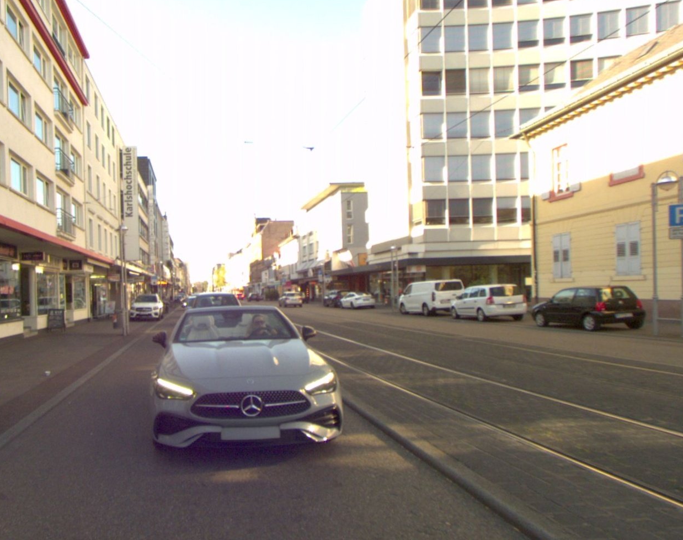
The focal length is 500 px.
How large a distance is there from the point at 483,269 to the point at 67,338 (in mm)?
38429

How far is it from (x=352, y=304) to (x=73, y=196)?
973 inches

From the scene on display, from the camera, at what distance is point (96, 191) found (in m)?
29.9

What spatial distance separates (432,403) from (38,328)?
16618 mm

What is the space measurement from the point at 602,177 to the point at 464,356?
49.4ft

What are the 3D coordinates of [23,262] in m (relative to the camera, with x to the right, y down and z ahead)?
(-11.42, -0.34, 15.94)

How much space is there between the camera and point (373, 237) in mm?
50024

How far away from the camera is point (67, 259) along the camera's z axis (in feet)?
68.6

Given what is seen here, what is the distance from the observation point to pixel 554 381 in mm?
9311

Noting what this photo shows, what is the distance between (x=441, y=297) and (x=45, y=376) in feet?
73.9

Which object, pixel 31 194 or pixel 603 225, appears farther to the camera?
pixel 603 225

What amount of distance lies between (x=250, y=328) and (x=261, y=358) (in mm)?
1682

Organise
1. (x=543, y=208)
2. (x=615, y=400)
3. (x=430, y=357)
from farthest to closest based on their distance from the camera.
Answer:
(x=543, y=208), (x=430, y=357), (x=615, y=400)

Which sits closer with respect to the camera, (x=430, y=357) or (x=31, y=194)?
(x=430, y=357)

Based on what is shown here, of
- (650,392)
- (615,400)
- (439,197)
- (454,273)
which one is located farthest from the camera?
(454,273)

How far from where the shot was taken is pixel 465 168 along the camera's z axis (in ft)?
136

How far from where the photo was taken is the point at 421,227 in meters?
41.1

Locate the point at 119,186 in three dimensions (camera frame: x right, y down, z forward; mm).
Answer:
(-18573, -7088, 39090)

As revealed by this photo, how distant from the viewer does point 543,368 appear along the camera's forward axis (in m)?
10.6

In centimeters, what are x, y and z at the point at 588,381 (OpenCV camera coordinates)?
(376, 183, 932)

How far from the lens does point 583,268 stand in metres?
25.1

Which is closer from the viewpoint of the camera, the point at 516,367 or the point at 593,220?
the point at 516,367

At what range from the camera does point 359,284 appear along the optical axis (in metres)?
60.2
